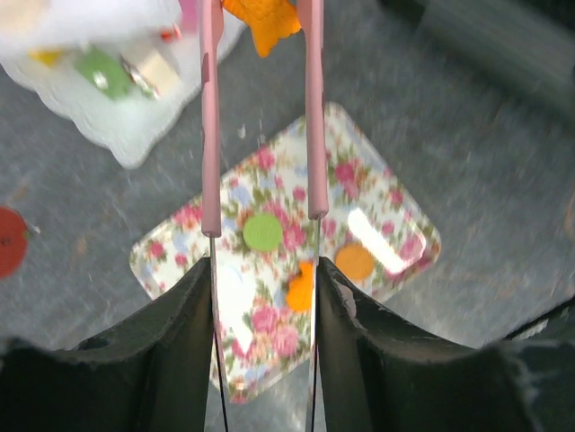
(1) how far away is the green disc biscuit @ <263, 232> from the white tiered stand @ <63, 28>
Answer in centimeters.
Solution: About 26.6 cm.
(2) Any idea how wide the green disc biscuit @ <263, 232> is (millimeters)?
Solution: About 46 mm.
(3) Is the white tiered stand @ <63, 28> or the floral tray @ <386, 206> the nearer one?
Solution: The white tiered stand.
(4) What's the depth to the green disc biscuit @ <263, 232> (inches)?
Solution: About 17.3 in.
